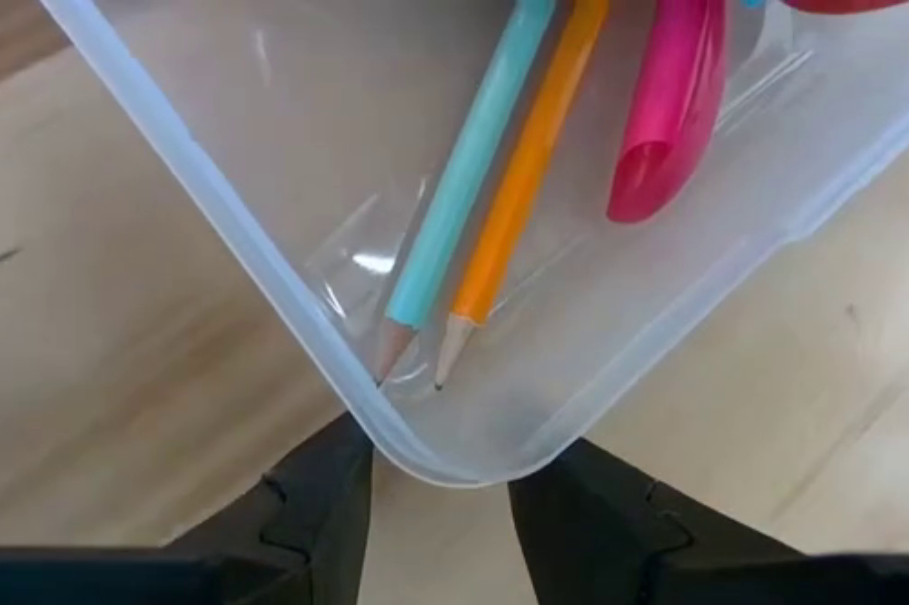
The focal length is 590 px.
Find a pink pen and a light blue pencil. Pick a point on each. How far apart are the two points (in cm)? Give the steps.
Pink pen: at (684, 64), depth ~ 11.4 cm
Light blue pencil: at (460, 180), depth ~ 11.8 cm
Offset in the image plane ~ 4.9 cm
Depth offset = 11.8 - 11.4 = 0.4 cm
Total distance = sqrt(offset in the image plane**2 + depth offset**2) = sqrt(4.9**2 + 0.4**2) = 4.9 cm
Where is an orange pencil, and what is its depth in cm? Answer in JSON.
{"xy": [529, 160], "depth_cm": 12.0}
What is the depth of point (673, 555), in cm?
5.8
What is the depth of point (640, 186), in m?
0.118
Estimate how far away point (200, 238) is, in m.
0.111
